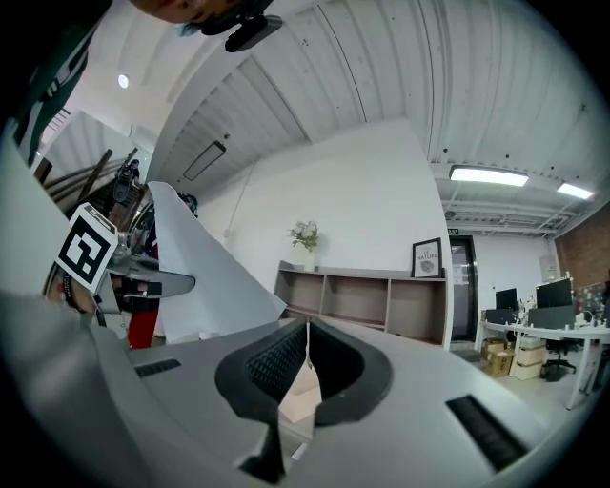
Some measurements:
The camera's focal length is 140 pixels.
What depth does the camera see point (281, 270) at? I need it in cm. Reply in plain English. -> Roughly 90.3 centimetres.
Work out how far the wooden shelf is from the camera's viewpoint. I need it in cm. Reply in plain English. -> Close to 74.3 centimetres.
